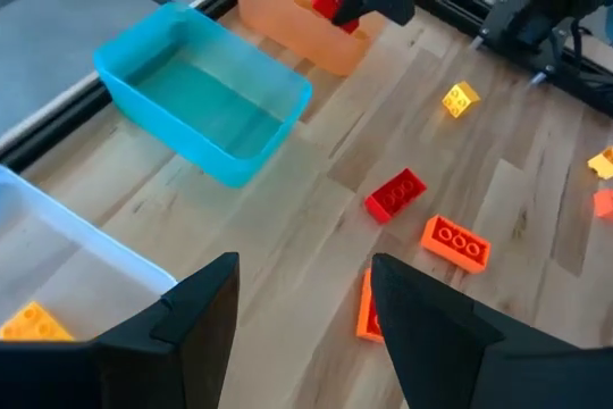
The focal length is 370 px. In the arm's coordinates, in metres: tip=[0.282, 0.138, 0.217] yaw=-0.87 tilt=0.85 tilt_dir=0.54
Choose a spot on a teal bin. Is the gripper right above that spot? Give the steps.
Teal bin: pixel (211, 96)
Where the gripper would land: (242, 357)
Gap right in the picture ≈ -0.050 m
Gap up in the picture ≈ 0.283 m
Picture right, in the arm's axes = (cos(yaw), sin(yaw)) = (cos(-0.87), sin(-0.87)) = (0.645, -0.764)
Picture up, in the arm's axes = (-sin(yaw), cos(yaw)) = (0.764, 0.645)
Move = gap right · picture right + gap up · picture up = -0.050 · (0.645, -0.764) + 0.283 · (0.764, 0.645) = (0.184, 0.221) m
New position = tip + move = (0.282, 0.138) + (0.184, 0.221) = (0.466, 0.359) m
Length of the move = √(0.184² + 0.221²) = 0.288 m
Lined up (within 0.02 m)? 0.288 ≥ 0.02, so no
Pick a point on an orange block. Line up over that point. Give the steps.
Orange block: pixel (451, 240)
Where the gripper would land: (242, 357)
Gap right in the picture ≈ 0.211 m
Gap up in the picture ≈ 0.117 m
Picture right, in the arm's axes = (cos(yaw), sin(yaw)) = (cos(-0.87), sin(-0.87)) = (0.645, -0.764)
Picture up, in the arm's axes = (-sin(yaw), cos(yaw)) = (0.764, 0.645)
Move = gap right · picture right + gap up · picture up = 0.211 · (0.645, -0.764) + 0.117 · (0.764, 0.645) = (0.225, -0.086) m
New position = tip + move = (0.282, 0.138) + (0.225, -0.086) = (0.507, 0.052) m
Length of the move = √(0.225² + (-0.086)²) = 0.241 m
Lined up to begin with (within 0.02 m)? 0.241 ≥ 0.02, so no
